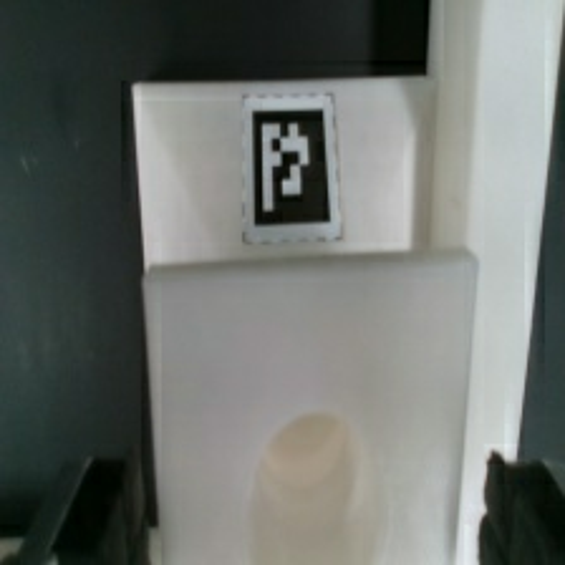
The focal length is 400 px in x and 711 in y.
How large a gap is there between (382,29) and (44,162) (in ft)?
0.34

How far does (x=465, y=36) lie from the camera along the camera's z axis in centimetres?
10.0

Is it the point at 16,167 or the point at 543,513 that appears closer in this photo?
the point at 543,513

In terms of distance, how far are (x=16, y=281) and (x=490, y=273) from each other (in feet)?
0.45

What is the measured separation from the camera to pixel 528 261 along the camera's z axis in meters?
0.10

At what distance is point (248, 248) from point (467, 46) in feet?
0.20

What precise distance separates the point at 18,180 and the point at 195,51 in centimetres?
5.7

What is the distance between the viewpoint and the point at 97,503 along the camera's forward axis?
0.07m

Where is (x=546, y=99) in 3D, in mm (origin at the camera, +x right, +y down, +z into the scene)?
(63, -24, 97)

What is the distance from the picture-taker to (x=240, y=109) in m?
0.11

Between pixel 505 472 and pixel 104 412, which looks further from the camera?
pixel 104 412

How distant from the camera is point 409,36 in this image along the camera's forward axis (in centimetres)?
12.1

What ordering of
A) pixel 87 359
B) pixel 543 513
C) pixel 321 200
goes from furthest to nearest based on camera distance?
pixel 87 359, pixel 321 200, pixel 543 513

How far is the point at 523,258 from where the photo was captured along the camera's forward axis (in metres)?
0.10

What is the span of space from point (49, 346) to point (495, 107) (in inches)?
5.32

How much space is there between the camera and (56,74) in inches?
4.54

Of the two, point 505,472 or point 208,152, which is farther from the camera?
point 208,152

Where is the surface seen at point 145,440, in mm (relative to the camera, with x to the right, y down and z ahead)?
(-48, 31, 137)

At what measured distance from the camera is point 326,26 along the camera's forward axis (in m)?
0.12

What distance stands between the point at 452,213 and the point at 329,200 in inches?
1.28

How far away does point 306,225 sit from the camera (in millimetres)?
107

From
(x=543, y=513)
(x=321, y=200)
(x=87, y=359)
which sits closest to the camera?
(x=543, y=513)

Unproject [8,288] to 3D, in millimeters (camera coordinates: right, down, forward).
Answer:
(-86, 2, 124)
